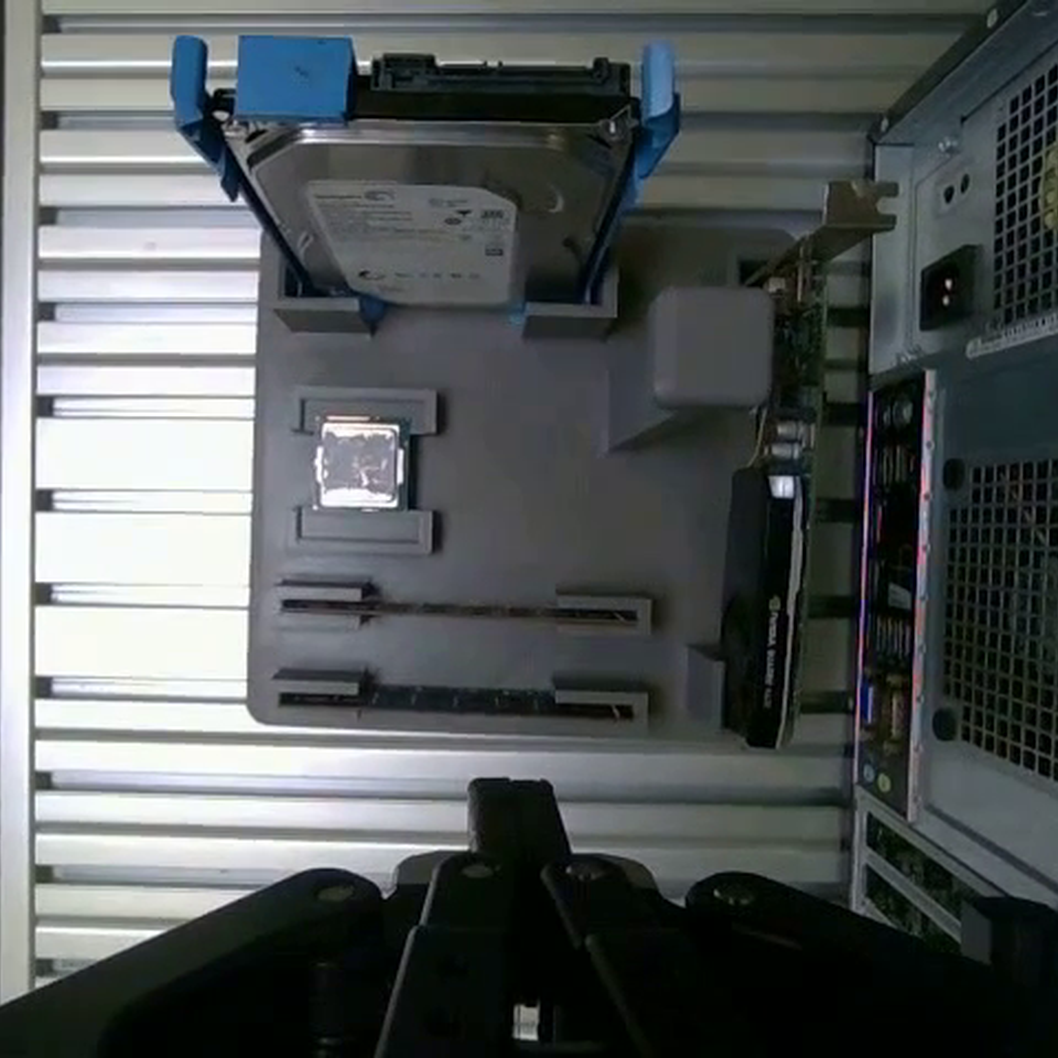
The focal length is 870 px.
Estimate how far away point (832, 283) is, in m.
0.354
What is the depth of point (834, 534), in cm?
35.5
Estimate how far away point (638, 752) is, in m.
0.357
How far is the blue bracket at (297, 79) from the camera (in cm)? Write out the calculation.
Actual size ≈ 2.7 cm
Opposite edges: (239, 79), (353, 79)
Size in pixels = 353 - 239 = 114 px
Distance from the camera = focal length × actual size / size in pixels = 870 × 2.7 / 114 = 20.6 cm
